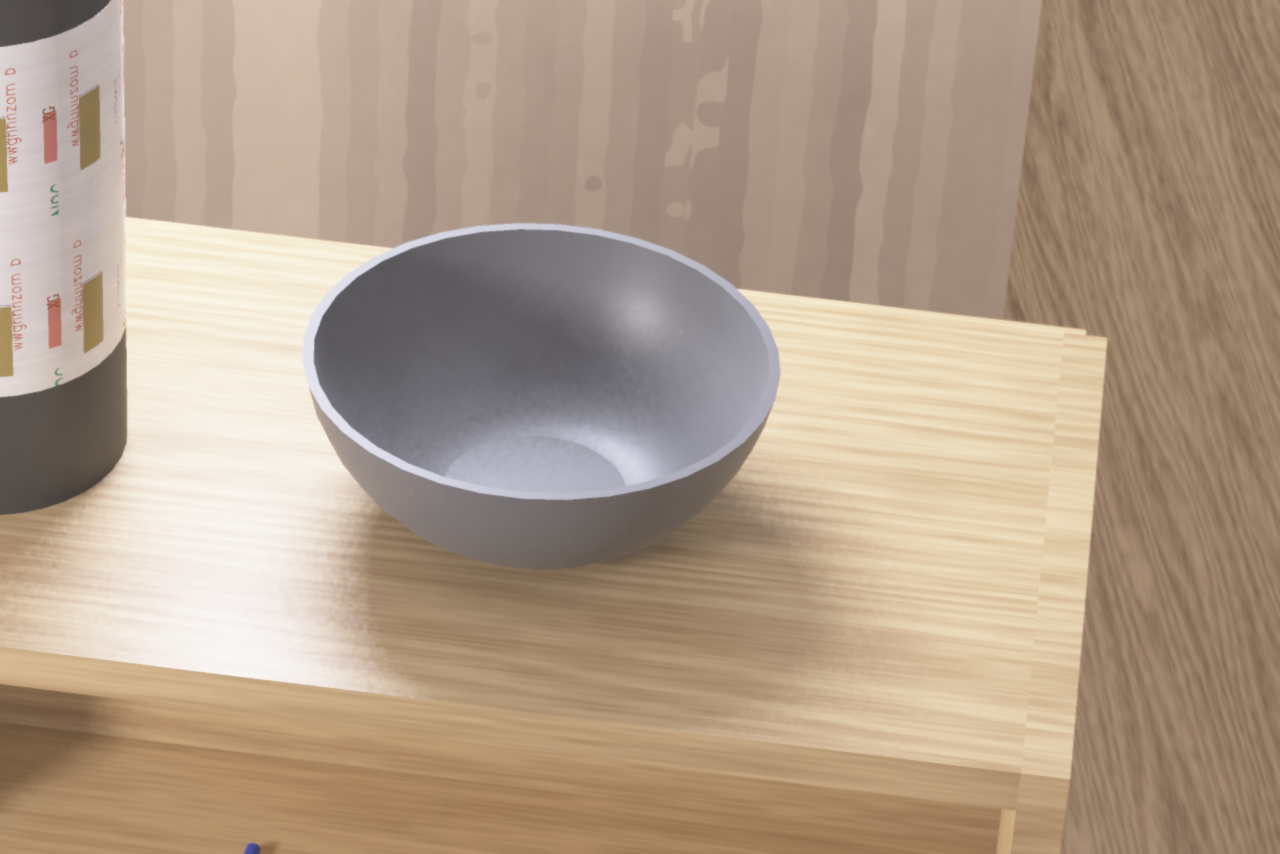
Check whether the width of the bowl is under 0.2 m.
yes
distance camera the bowl
Roughly is fine. Answer in a sentence.
That's 1.3 m.
